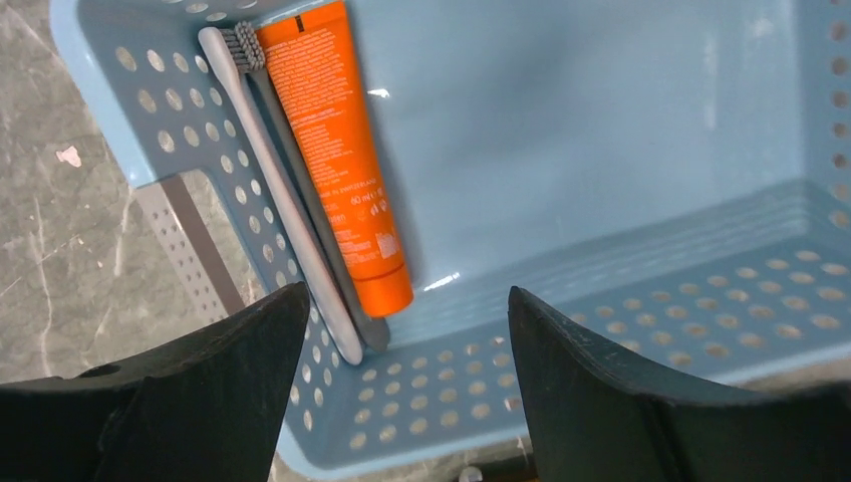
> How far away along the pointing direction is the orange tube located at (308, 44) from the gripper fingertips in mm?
~114 mm
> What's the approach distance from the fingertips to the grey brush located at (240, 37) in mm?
~111 mm
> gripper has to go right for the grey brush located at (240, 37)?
no
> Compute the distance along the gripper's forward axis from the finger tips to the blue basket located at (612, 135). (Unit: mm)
~102 mm
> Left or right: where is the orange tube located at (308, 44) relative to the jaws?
left
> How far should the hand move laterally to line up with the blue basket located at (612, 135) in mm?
right by 101 mm
